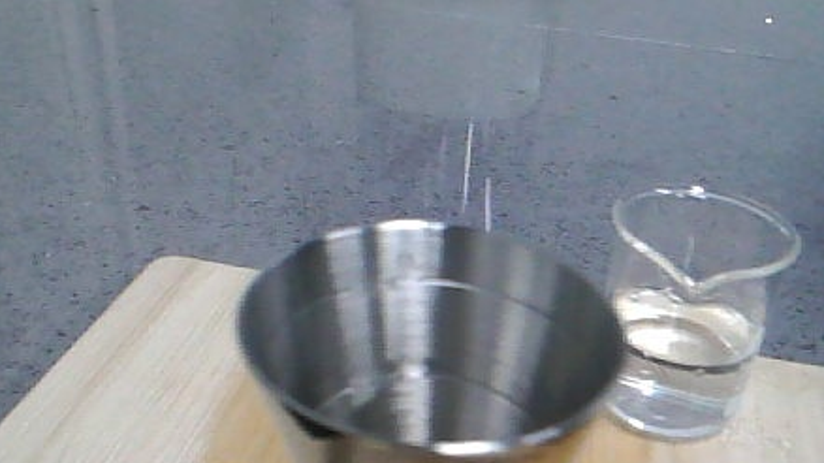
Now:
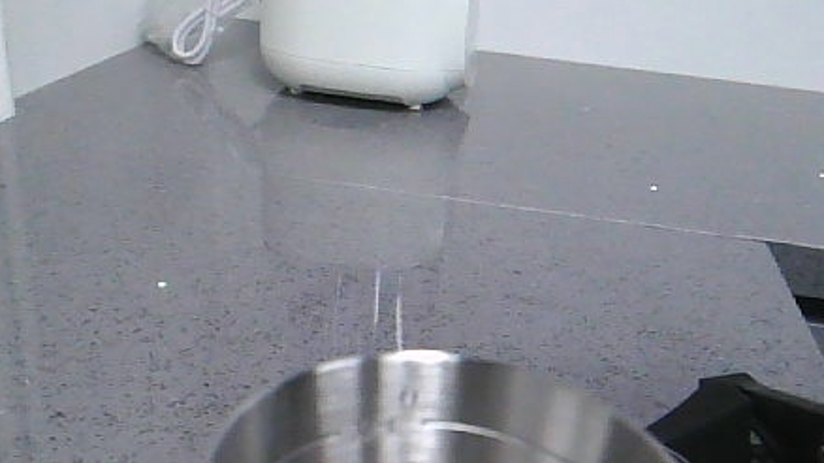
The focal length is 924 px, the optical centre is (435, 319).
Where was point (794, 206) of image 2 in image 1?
out of view
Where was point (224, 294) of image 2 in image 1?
[308, 110]
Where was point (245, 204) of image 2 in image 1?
[332, 30]
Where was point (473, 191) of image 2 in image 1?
[570, 21]
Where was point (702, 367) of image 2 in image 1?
[809, 190]
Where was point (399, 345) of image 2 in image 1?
[484, 160]
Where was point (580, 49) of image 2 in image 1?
out of view
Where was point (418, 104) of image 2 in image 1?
out of view
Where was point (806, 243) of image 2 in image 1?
out of view
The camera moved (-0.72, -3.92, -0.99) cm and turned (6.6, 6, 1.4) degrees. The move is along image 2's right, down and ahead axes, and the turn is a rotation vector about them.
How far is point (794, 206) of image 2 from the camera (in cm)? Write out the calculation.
Same point in image 1: out of view, so can't triangulate
Depth ≈ 77.1 cm
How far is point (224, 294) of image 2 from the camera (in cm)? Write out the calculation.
Same point in image 1: (308, 110)
Lens distortion: small
Corrected for the turn = (308, 110) rotated by (-6.6, -6, -1.4) degrees = (207, 221)
Disparity in y = 221 − 294 = -73 px
Pixels from centre = 221 − 319 = -98 px
Depth = (focal length × move down − pixels from centre × move ahead) / disparity = (924 × (-3.92) − (-98) × (-0.99)) / (-73) = (-3622.08 − 97.02) / (-73) = -3719.1 / (-73) = 50.9 cm
